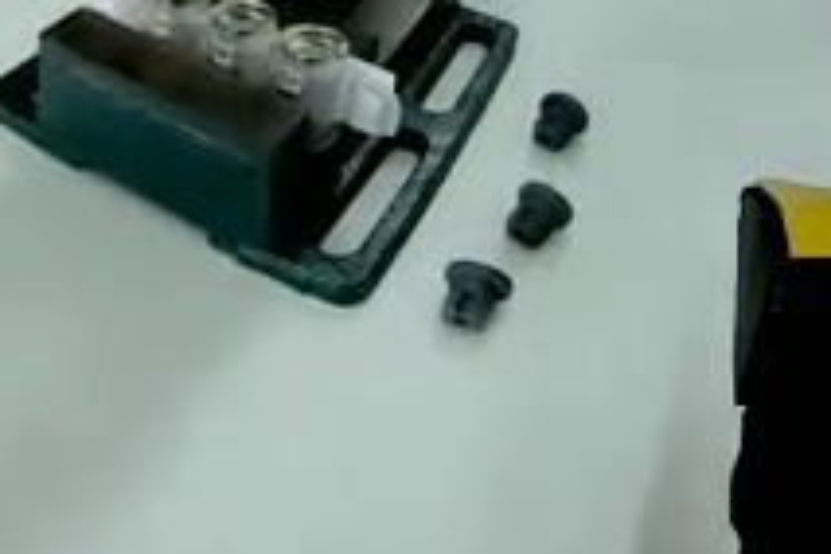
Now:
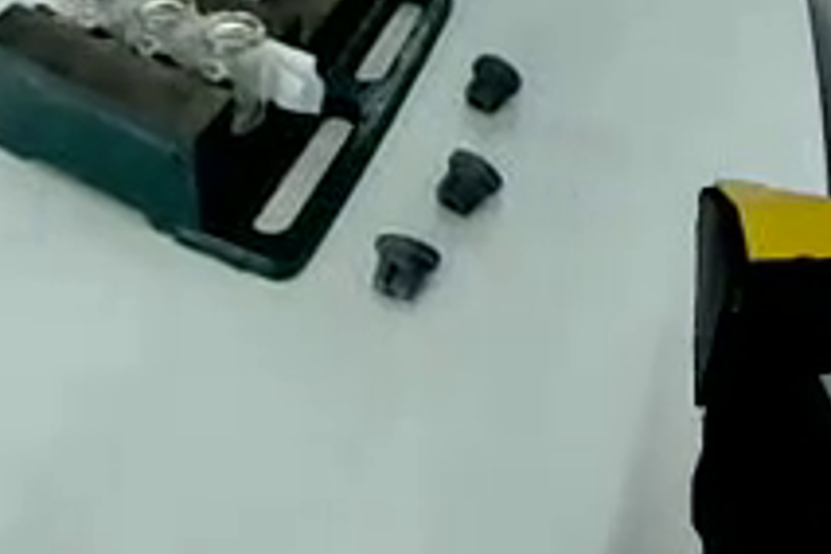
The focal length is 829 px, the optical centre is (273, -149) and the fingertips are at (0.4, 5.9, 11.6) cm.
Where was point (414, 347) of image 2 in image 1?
[480, 372]
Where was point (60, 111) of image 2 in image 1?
[125, 118]
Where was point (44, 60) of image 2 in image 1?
[114, 64]
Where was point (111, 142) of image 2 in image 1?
[177, 153]
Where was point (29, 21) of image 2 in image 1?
[98, 25]
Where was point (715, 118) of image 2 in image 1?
[774, 158]
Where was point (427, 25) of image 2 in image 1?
[492, 63]
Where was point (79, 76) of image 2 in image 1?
[150, 81]
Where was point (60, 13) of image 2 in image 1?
[130, 20]
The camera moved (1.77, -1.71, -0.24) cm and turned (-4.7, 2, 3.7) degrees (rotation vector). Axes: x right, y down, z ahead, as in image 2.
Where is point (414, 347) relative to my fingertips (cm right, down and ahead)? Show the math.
In image 1: (480, 372)
Lens distortion: too large to triangulate
Depth: about 19.0 cm
Right of the camera: about 3.8 cm
Down from the camera: about 13.2 cm
From the fingertips = (right, down, depth) - fingertips = (3.8, 13.2, 19.0) - (0.4, 5.9, 11.6) = (3.4, 7.3, 7.4) cm
Is that point where the fingertips would close? no
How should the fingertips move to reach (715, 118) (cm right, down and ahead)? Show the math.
In image 1: (774, 158)
Lens distortion: too large to triangulate
Depth: about 26.4 cm
Right of the camera: about 16.4 cm
Down from the camera: about 9.9 cm
From the fingertips = (right, down, depth) - fingertips = (16.4, 9.9, 26.4) - (0.4, 5.9, 11.6) = (16.0, 4.0, 14.8) cm
Is that point where the fingertips would close? no
